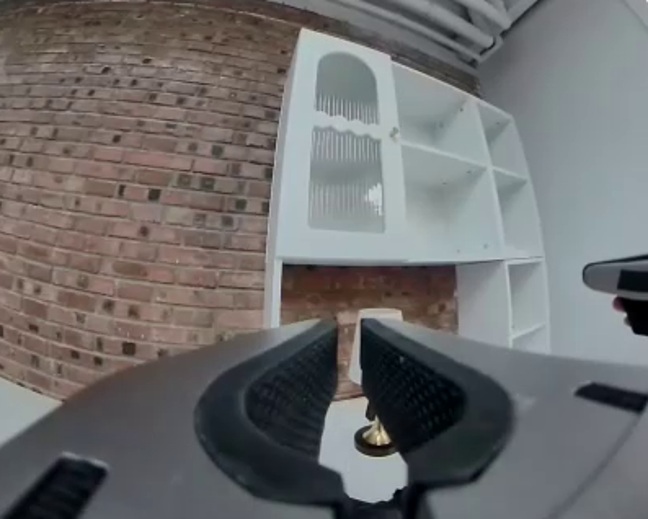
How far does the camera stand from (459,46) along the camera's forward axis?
0.977 meters

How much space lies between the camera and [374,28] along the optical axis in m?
0.986

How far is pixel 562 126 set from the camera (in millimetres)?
809

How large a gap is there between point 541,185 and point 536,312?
0.710 metres

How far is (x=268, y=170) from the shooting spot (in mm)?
801

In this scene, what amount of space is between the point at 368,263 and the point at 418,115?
28.81 inches

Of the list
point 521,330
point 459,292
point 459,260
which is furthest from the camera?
point 459,292

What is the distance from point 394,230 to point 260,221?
44.3 cm

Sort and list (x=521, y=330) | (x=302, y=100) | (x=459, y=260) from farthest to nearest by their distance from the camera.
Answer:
(x=521, y=330) > (x=459, y=260) > (x=302, y=100)

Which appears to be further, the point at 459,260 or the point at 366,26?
the point at 366,26

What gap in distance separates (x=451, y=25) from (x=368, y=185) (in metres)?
1.234

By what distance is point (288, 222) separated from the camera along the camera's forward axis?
48.4 cm

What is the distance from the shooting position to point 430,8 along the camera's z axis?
29.63 inches

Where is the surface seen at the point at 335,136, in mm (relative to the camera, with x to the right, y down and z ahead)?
(24, -288, 526)

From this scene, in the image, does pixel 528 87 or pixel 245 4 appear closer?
pixel 245 4

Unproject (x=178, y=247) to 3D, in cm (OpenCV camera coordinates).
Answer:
(-44.4, -2.1, 71.2)

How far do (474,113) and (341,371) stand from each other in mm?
1066

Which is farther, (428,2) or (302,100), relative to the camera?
(428,2)

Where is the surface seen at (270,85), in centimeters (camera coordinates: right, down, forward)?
(-23.2, -67.7, 80.9)

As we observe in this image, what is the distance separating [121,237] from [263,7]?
4.049 feet

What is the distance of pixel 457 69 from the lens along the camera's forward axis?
1195mm

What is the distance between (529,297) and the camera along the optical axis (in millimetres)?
828

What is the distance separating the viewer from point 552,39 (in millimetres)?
683
